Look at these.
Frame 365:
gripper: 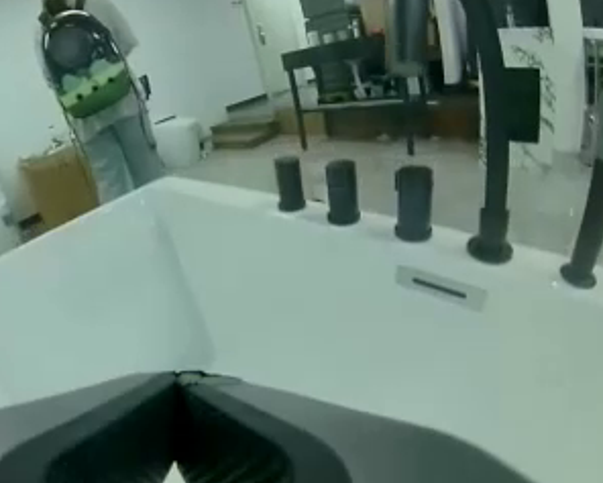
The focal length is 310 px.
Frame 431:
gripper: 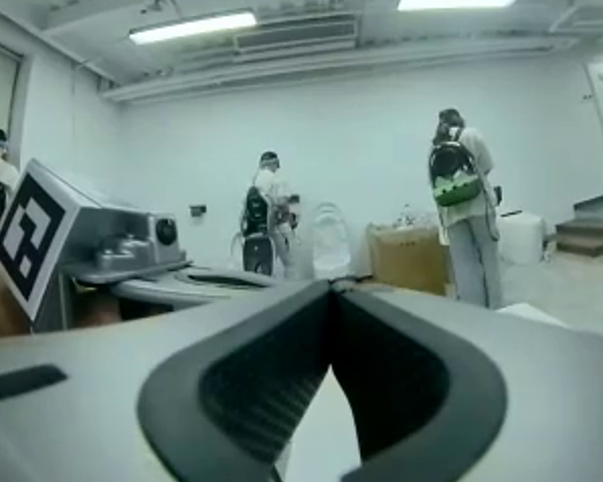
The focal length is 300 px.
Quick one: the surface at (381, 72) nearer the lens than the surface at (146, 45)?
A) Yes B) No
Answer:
B
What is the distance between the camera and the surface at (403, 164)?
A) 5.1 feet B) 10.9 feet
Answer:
B
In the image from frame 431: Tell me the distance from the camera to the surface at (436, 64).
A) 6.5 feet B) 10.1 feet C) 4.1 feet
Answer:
B
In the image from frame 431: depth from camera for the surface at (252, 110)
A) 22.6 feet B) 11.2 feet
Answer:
B
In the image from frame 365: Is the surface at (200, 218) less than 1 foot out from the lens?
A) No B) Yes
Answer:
A
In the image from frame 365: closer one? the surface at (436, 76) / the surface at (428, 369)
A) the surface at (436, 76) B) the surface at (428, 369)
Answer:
B
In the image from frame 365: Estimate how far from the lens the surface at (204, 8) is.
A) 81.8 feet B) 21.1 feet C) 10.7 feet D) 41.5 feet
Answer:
C
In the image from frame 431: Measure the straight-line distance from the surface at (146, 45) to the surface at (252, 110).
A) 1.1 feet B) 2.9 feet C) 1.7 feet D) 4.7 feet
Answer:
D
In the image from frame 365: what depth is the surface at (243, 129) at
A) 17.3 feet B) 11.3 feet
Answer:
B
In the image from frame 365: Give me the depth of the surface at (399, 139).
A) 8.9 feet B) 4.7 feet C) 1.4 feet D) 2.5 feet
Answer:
A
